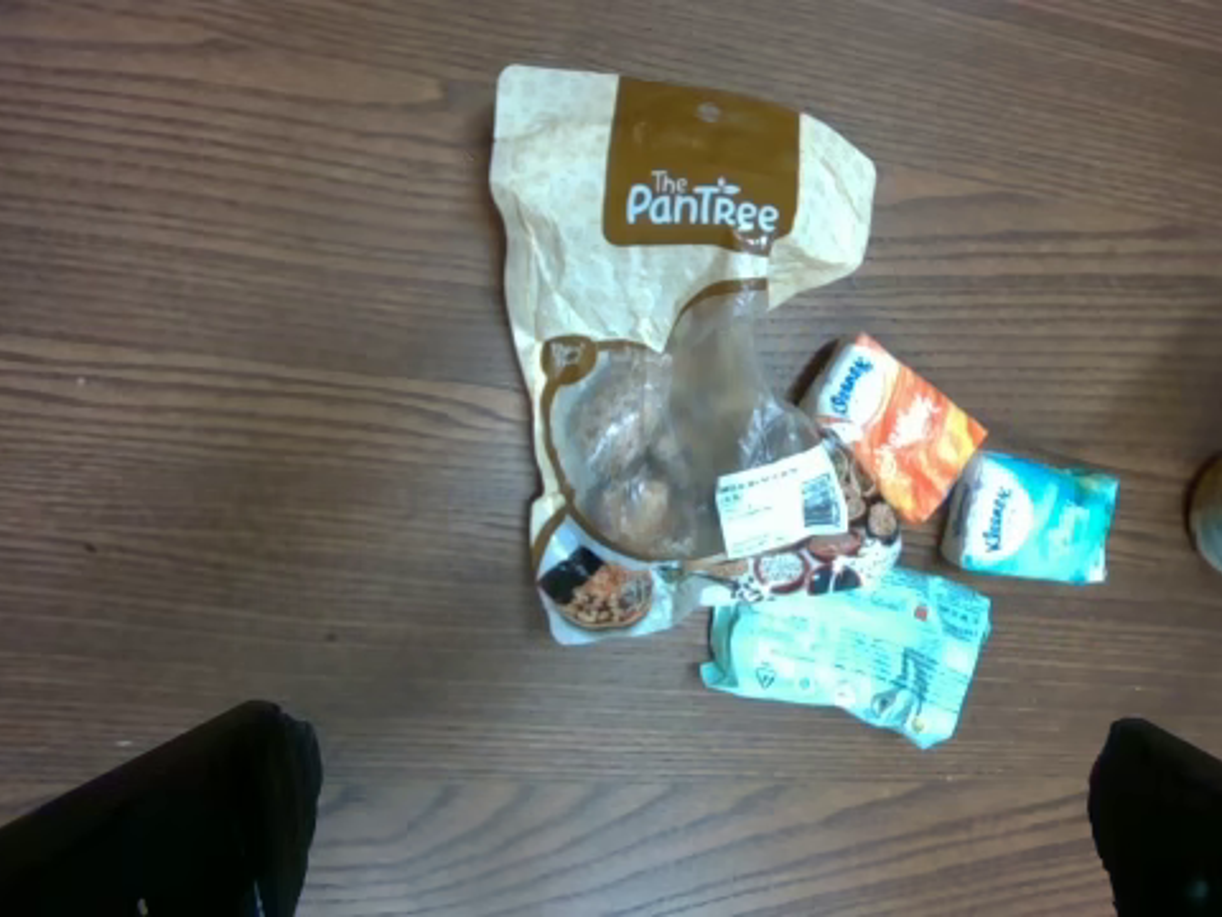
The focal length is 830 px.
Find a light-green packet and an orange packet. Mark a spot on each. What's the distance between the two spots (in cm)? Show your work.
Light-green packet: at (864, 650), depth ≈ 34.5 cm
Orange packet: at (882, 408), depth ≈ 34.7 cm
Gap across the image ≈ 10.1 cm
Depth gap = 34.7 - 34.5 = 0.2 cm
Total distance = sqrt(gap across the image^2 + depth gap^2) = sqrt(10.1^2 + 0.2^2) = 10.1 cm
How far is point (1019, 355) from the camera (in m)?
0.398
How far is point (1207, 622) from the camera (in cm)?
42.3
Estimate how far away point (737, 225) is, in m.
0.287
